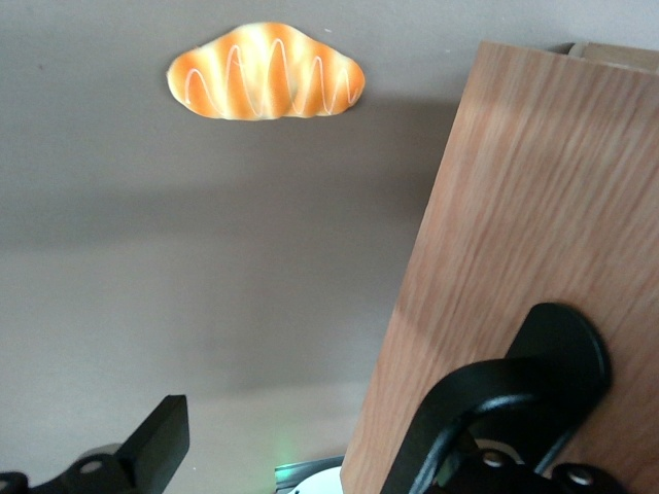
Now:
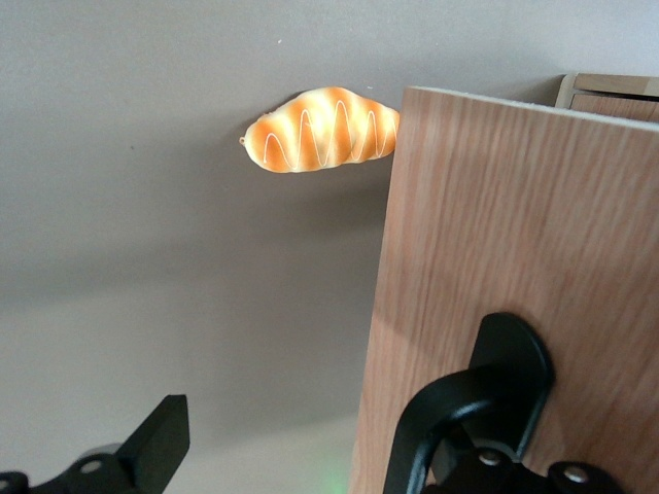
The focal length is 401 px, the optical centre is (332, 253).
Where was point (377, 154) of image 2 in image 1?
[326, 110]
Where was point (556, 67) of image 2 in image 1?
[563, 31]
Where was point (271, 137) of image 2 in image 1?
[194, 73]
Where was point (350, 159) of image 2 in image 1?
[292, 111]
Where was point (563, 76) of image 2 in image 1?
[572, 45]
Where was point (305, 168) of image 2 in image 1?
[237, 115]
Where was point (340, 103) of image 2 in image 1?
[278, 42]
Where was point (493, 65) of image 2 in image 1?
[484, 20]
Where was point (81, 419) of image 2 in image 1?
[2, 352]
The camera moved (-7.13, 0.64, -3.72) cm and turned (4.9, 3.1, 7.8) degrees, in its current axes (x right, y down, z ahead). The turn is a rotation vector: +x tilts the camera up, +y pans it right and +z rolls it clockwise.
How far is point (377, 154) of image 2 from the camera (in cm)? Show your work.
Same point in image 1: (326, 110)
Lens distortion: small
With the camera's turn undone = (326, 110) rotated by (-4.9, -3.1, -7.8) degrees = (288, 151)
Shift in x = 288 − 377 = -89 px
Pixels from centre = 288 − 332 = -44 px
Depth = (focal length × move right − pixels from centre × move ahead) ÷ shift = (401 × (-7.13) − (-44) × (-3.72)) ÷ (-89) = (-2859.13 − 163.68) ÷ (-89) = -3022.81 ÷ (-89) = 34.0 cm
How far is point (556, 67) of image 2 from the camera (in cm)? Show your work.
Same point in image 1: (563, 31)
Lens distortion: small
With the camera's turn undone = (563, 31) rotated by (-4.9, -3.1, -7.8) degrees = (498, 54)
Shift in x = 498 − 556 = -58 px
Pixels from centre = 498 − 332 = 166 px
Depth = (focal length × move right − pixels from centre × move ahead) ÷ shift = (401 × (-7.13) − 166 × (-3.72)) ÷ (-58) = (-2859.13 − (-617.52)) ÷ (-58) = -2241.61 ÷ (-58) = 38.6 cm
